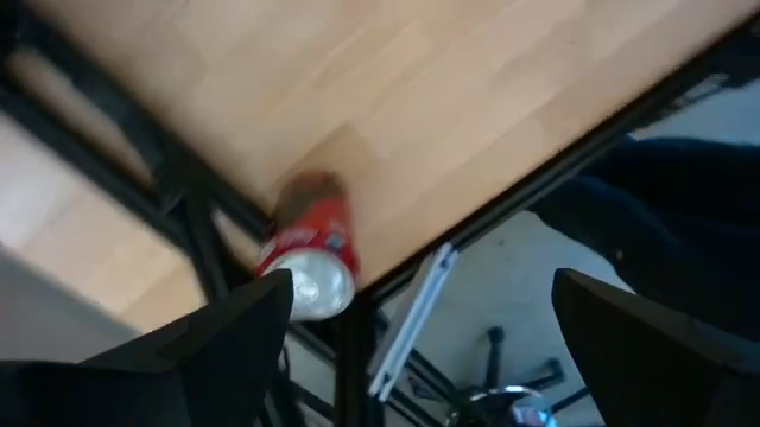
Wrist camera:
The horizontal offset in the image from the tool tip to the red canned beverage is 0.05 m to the left.
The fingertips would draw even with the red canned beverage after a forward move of 0.11 m.
